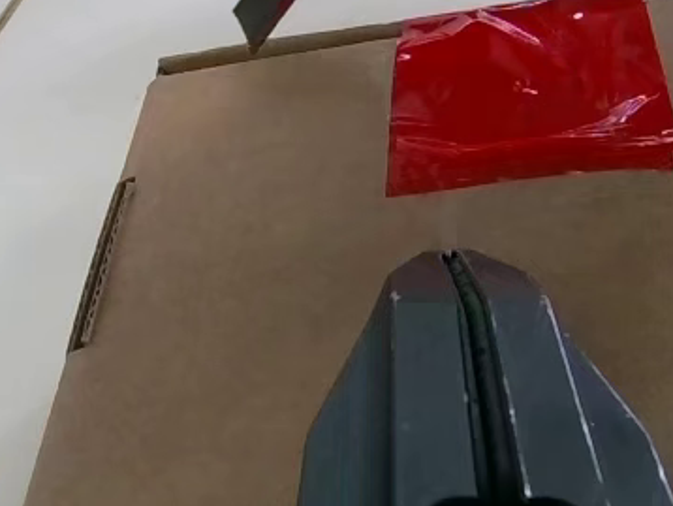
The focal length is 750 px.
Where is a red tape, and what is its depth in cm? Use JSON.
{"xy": [540, 87], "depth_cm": 12.5}
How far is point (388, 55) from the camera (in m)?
0.138
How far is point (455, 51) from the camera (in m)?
0.135
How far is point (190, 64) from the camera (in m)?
0.154
